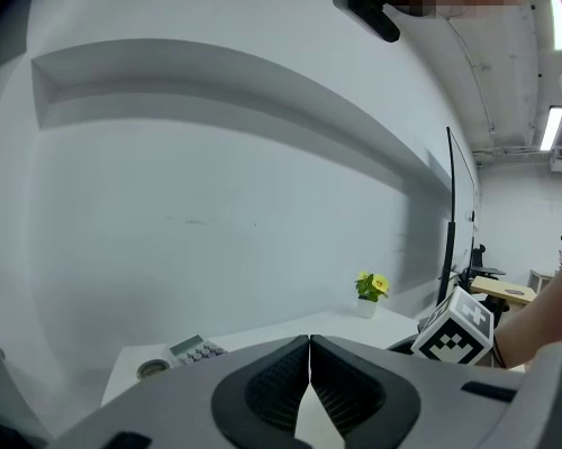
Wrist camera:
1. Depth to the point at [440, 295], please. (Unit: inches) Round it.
25 inches
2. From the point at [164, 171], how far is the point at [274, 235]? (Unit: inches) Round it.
15 inches
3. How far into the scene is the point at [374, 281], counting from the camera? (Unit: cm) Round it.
45 centimeters
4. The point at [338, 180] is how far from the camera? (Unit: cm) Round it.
70 centimeters
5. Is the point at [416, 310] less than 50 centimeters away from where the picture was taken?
nope
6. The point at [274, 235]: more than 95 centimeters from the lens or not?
nope
